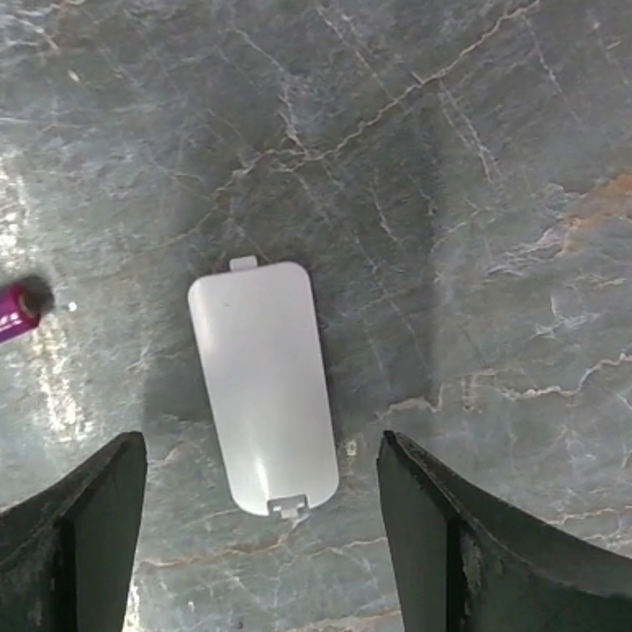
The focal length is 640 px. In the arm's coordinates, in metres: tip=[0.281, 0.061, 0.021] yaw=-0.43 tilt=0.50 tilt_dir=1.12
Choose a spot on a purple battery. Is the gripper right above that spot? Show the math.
Purple battery: at (4, 316)
Spot straight below the gripper: (259, 434)
Gap right in the picture ≈ -0.054 m
Gap up in the picture ≈ 0.032 m
Picture right, in the arm's axes = (cos(yaw), sin(yaw)) = (cos(-0.43), sin(-0.43)) = (0.909, -0.417)
Picture up, in the arm's axes = (-sin(yaw), cos(yaw)) = (0.417, 0.909)
Move = gap right × picture right + gap up × picture up = -0.054 × (0.909, -0.417) + 0.032 × (0.417, 0.909) = (-0.036, 0.052) m
Goal = tip + move = (0.281, 0.061) + (-0.036, 0.052) = (0.245, 0.113) m
Length of the move = √((-0.036)² + 0.052²) = 0.063 m
Lined up (within 0.02 m)? 0.063 ≥ 0.02, so no
